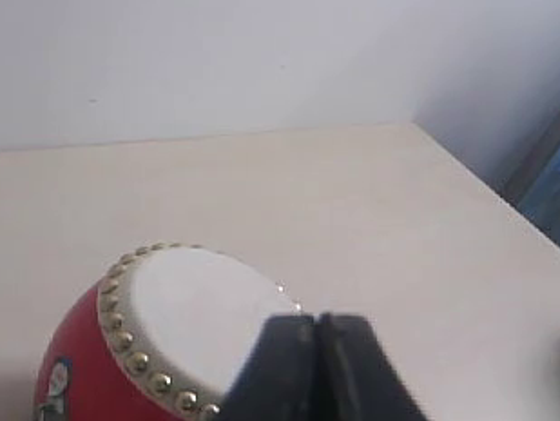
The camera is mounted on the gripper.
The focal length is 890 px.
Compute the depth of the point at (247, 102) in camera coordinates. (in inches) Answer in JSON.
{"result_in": 32.3}
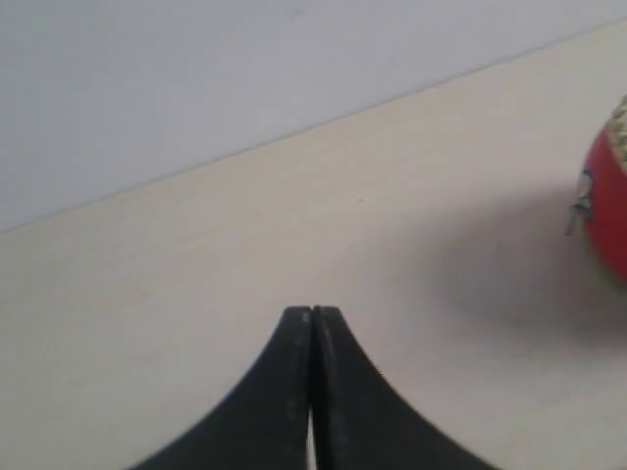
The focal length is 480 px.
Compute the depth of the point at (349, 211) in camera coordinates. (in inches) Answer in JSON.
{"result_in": 16.8}
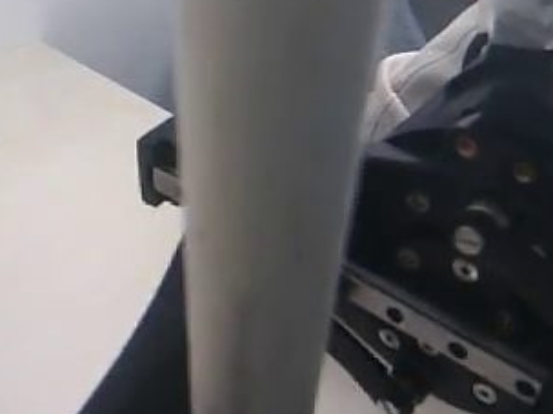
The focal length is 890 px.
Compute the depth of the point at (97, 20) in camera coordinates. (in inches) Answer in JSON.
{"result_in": 42.2}
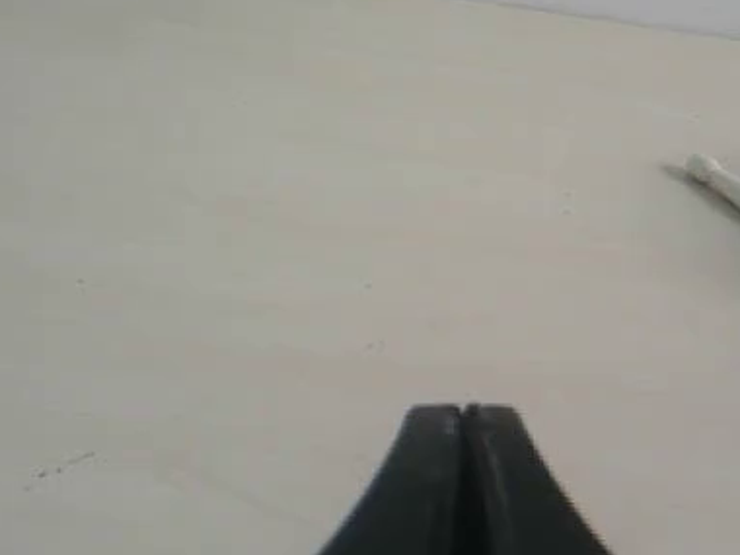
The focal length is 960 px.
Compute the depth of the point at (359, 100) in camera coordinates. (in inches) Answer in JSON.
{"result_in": 20.9}
